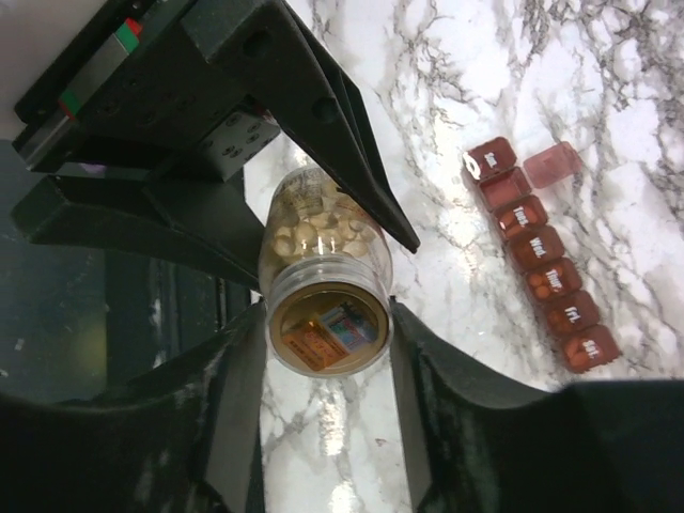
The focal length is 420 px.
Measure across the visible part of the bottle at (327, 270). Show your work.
Real size ≈ 4.7 cm
Endpoints: (259, 272), (391, 270)
Size in pixels = sqrt((391 - 259)^2 + (272 - 270)^2) = 132 px
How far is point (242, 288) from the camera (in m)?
0.411
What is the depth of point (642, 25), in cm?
36.9
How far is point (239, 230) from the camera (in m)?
0.179
